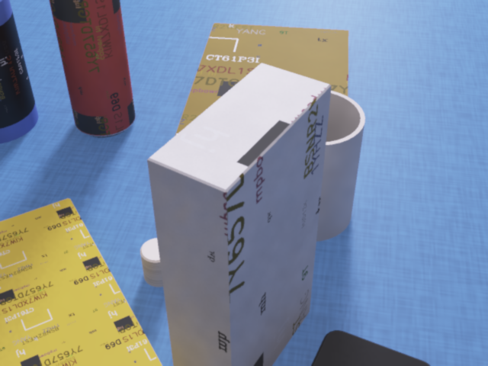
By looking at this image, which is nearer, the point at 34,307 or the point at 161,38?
the point at 34,307

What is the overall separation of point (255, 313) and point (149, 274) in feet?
0.398

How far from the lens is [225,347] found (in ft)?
1.056

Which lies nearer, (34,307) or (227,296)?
(227,296)

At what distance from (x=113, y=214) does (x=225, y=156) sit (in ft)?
0.801

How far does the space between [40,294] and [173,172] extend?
197 millimetres

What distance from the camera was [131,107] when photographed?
56.7cm

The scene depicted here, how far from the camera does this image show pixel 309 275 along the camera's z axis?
0.394 m

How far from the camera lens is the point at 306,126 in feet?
0.994

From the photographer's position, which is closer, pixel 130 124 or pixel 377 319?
pixel 377 319

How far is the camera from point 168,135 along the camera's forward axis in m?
0.569

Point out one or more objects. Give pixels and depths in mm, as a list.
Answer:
- box [242, 219]: 276 mm

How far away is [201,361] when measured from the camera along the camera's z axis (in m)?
0.344

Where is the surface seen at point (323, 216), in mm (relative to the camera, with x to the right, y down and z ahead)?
(55, 23, 456)

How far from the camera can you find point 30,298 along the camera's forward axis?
1.360ft

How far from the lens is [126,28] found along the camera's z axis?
719mm

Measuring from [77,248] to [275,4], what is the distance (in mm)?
429

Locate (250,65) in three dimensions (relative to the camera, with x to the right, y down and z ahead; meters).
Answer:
(0.006, -0.113, 0.636)
